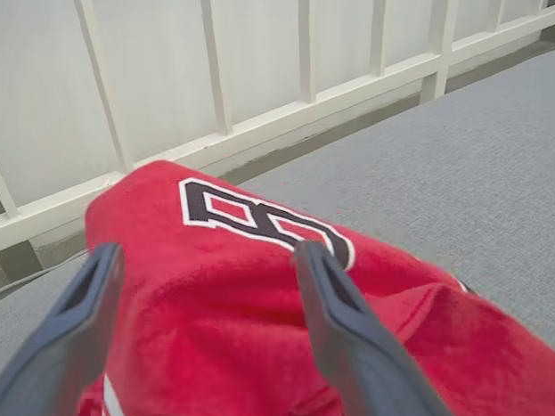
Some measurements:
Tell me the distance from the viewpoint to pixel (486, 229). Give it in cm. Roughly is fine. Estimated at 31 cm.
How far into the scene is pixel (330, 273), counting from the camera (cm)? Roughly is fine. Somewhere near 10 cm.
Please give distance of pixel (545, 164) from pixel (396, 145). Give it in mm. About 107 mm apart.
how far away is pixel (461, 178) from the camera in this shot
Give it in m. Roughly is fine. 0.35 m from the camera.
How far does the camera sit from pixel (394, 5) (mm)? It's 1016 mm away.
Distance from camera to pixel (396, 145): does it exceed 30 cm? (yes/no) Yes
